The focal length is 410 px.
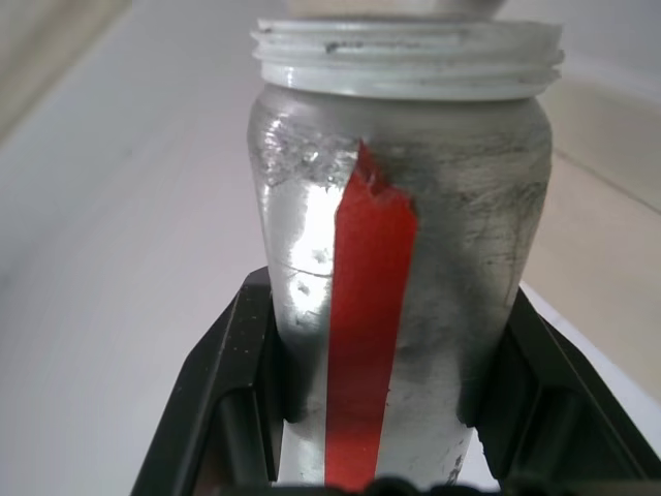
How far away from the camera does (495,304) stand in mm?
61

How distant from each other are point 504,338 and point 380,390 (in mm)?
23

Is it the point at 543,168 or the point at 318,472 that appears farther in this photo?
the point at 318,472

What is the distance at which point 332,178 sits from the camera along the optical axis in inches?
2.14

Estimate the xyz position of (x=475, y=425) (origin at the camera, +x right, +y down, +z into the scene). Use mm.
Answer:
(28, 34, 78)

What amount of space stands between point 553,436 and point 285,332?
44 millimetres

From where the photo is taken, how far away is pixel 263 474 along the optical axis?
0.067 m

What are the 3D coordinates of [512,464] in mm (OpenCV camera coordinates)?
(30, 36, 66)

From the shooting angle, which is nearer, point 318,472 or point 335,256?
point 335,256

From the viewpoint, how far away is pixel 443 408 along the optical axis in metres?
0.069

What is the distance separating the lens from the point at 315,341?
63 millimetres

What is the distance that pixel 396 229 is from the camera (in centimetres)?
5.4

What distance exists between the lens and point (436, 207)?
0.053 metres

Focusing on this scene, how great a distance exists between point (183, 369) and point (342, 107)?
0.046m

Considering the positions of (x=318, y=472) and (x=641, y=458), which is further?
(x=318, y=472)

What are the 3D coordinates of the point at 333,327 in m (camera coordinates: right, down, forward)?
(0.000, 0.012, 0.060)

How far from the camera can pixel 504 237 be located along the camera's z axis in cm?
5.6

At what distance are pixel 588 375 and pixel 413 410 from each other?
2.7 centimetres

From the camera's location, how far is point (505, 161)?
5.4 centimetres

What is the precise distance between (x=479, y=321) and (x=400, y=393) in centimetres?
1.7
